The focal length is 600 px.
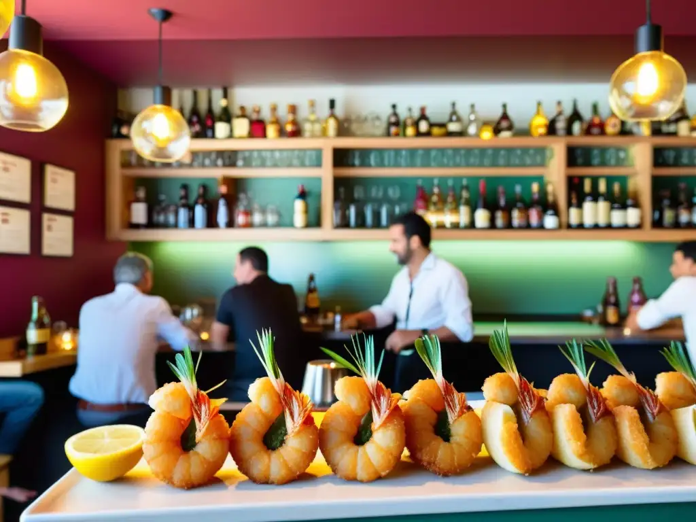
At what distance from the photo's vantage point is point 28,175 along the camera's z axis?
3307 millimetres

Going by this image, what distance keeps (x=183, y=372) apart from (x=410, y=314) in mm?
2383

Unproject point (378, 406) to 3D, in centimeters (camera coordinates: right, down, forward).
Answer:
(5, 26, 109)

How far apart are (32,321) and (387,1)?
2.45m

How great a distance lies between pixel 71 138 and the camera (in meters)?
3.78

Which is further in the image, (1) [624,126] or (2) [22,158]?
(1) [624,126]

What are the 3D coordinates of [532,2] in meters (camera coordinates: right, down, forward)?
(0.88, -1.24, 2.88)

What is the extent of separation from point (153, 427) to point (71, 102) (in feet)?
11.0

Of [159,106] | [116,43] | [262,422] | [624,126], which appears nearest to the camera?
[262,422]

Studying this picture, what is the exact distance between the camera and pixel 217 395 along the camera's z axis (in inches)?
129

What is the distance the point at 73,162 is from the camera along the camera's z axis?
381cm

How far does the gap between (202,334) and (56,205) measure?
1.16m

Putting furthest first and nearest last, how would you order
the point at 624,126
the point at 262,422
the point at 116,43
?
the point at 624,126 → the point at 116,43 → the point at 262,422

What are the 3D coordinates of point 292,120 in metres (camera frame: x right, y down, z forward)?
(-0.39, -1.00, 4.28)

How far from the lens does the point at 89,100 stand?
13.2 feet

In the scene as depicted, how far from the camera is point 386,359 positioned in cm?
359

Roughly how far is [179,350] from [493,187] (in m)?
2.51

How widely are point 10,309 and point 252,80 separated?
215cm

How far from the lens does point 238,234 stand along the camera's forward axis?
4.10 meters

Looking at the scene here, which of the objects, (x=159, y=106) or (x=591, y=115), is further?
(x=591, y=115)

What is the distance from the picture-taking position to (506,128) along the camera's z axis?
4.35m

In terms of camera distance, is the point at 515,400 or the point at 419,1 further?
the point at 419,1

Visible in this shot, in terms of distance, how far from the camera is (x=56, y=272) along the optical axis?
363 cm
